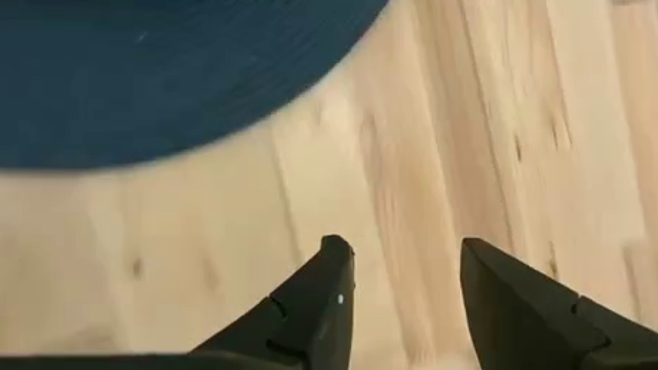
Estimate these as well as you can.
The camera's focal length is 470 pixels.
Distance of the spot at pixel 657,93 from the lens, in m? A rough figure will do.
0.28

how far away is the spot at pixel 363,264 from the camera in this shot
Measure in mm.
251

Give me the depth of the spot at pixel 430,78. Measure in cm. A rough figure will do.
26

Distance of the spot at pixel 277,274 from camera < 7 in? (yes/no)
no

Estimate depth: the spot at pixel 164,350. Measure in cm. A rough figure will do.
23

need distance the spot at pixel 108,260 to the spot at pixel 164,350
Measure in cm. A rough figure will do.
5

